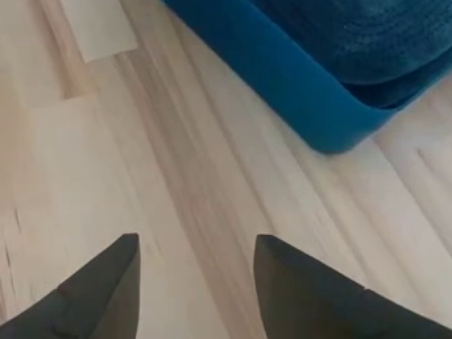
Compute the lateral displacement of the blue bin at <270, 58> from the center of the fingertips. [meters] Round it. right by 0.05
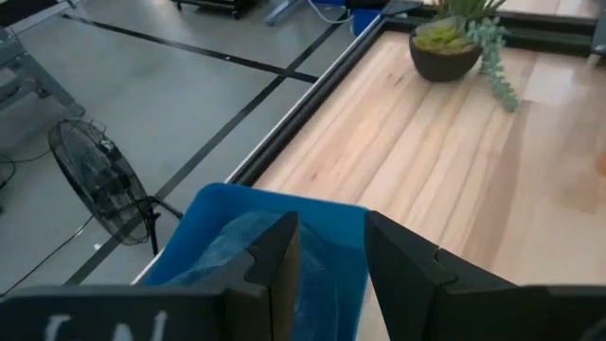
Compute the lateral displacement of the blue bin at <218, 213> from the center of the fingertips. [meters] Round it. left by 0.11
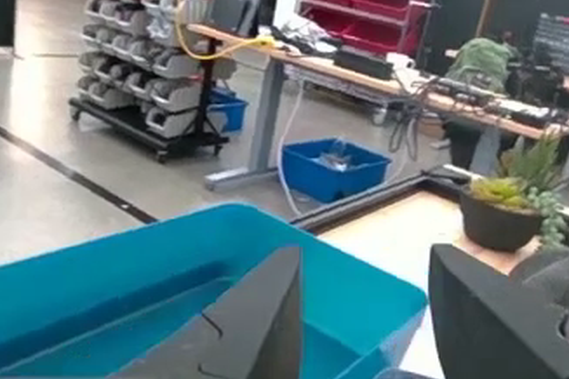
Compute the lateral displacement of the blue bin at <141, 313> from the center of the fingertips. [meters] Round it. left by 0.14
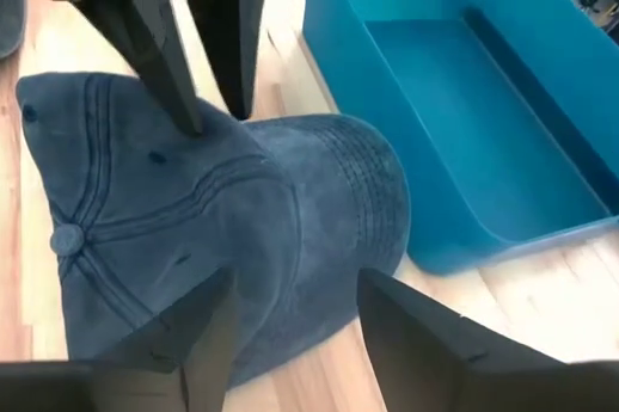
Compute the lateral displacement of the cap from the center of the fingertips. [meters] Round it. left by 0.02
